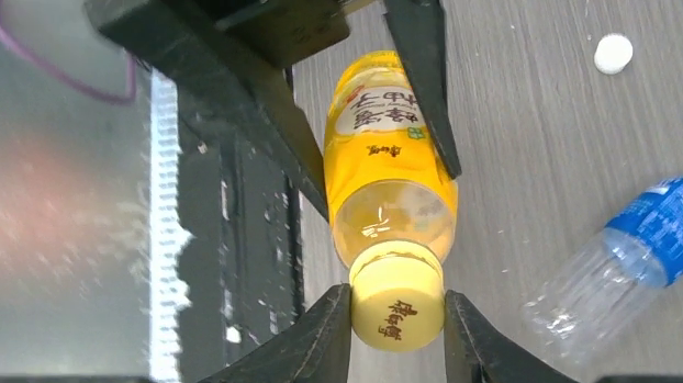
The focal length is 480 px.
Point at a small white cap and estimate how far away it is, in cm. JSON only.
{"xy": [615, 48], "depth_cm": 43.0}
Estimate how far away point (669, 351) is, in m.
0.385
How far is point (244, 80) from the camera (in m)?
0.168
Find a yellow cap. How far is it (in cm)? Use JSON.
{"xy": [395, 271], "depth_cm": 14.0}
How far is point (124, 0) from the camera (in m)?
0.132
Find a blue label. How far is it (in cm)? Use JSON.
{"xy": [673, 218], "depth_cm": 34.8}
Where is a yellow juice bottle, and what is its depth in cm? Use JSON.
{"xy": [389, 183], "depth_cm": 17.2}
